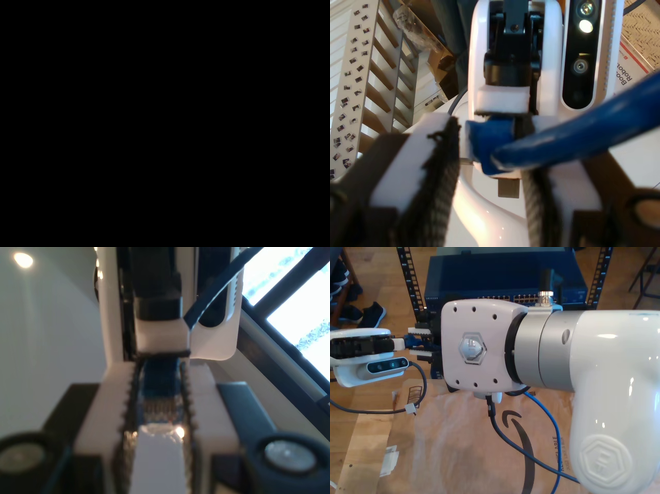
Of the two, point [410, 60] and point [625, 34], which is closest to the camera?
point [625, 34]

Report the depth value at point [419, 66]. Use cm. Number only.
321

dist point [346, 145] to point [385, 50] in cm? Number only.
94

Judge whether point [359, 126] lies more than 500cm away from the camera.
no

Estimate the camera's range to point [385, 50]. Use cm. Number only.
280

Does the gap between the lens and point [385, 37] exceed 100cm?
yes

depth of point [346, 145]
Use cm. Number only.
233

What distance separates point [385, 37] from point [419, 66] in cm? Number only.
50

